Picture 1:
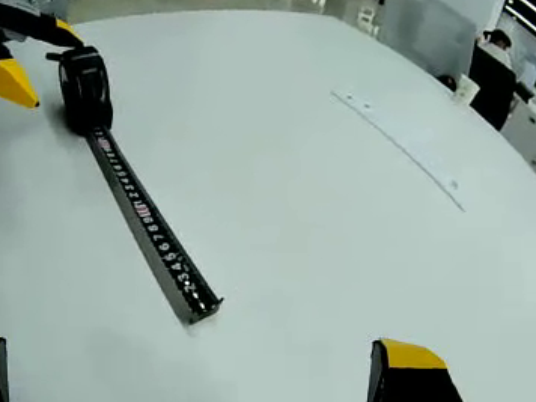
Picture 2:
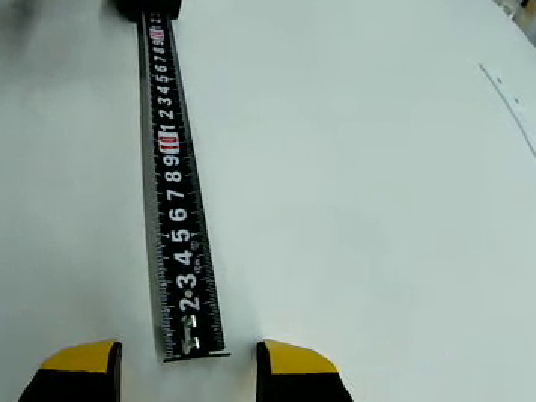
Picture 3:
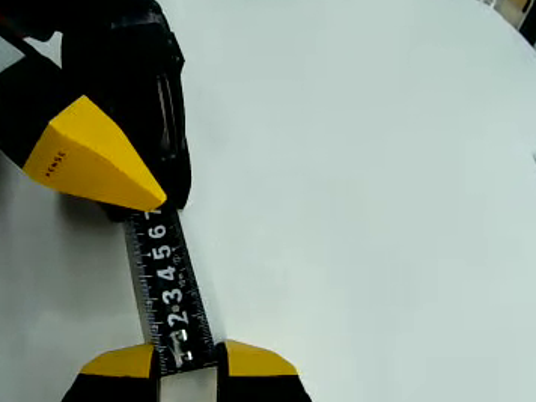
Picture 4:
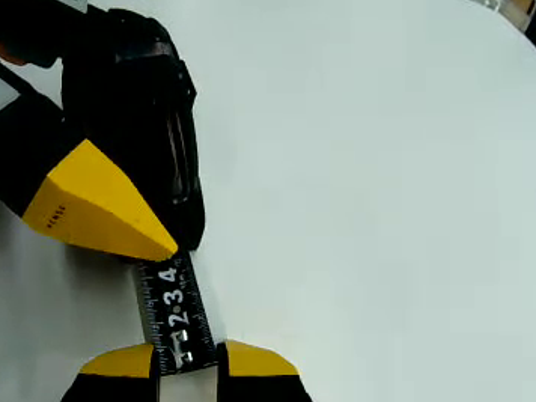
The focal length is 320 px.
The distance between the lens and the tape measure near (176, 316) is 0.11 m.
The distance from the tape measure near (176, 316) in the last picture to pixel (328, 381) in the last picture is 0.08 m.
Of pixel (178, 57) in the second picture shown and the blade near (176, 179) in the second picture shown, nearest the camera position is the blade near (176, 179) in the second picture shown.
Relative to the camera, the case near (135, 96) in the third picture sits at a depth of 0.11 m.
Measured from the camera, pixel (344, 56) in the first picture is 0.66 m away.
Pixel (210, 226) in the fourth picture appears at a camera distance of 0.16 m.
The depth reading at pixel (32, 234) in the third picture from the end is 0.13 m.
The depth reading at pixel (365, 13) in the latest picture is 0.32 m.
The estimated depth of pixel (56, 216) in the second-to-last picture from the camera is 0.14 m.
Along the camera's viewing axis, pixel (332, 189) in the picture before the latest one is 0.18 m out.
